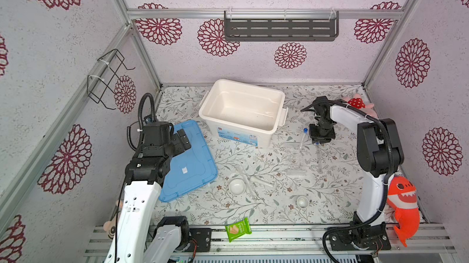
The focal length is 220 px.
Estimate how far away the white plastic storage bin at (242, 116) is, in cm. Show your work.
True size: about 28.0 cm
Endpoints: (237, 146), (247, 85)
Apparent size = sqrt((247 - 237)^2 + (146 - 85)^2) = 62 px
Distance = focal length * true size / apparent size = 220 * 28.0 / 62 = 99.4 cm
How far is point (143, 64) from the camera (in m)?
1.127
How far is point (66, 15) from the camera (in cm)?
66.0
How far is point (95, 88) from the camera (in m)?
0.736
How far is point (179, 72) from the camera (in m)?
1.208
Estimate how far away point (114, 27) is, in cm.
89.4
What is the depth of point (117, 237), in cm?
41.5
